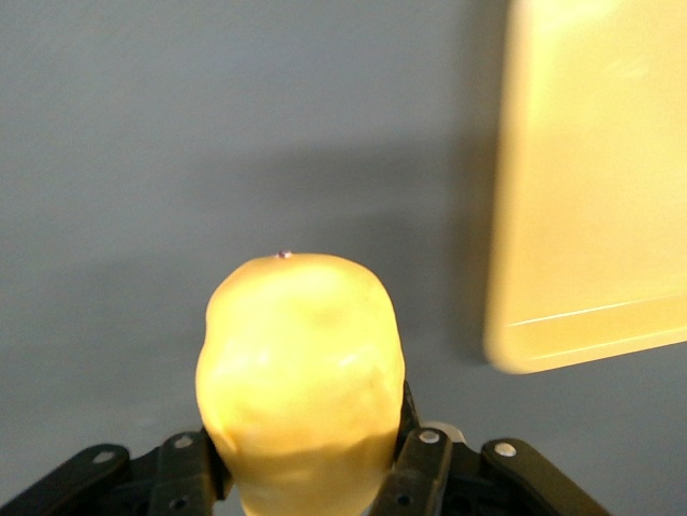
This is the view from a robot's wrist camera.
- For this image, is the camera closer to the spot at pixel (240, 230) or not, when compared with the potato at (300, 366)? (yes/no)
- No.
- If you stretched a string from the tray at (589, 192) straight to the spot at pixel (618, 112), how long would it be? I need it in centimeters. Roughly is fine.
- 5 centimeters.
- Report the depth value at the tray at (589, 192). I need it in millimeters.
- 275 millimeters.
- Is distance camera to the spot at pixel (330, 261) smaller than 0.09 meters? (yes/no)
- No.
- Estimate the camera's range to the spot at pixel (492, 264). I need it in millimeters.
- 284 millimeters.
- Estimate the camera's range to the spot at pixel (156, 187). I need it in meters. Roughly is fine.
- 0.22 meters.
